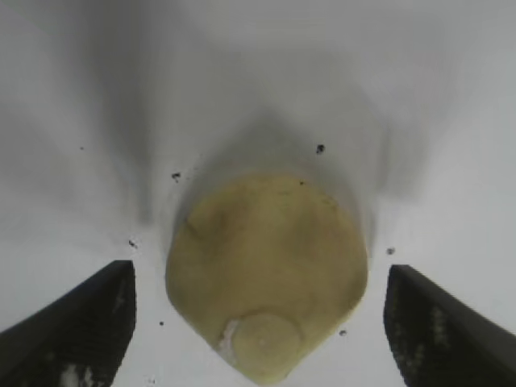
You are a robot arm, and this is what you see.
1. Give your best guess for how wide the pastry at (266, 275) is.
55 millimetres
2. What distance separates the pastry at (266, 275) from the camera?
106 millimetres
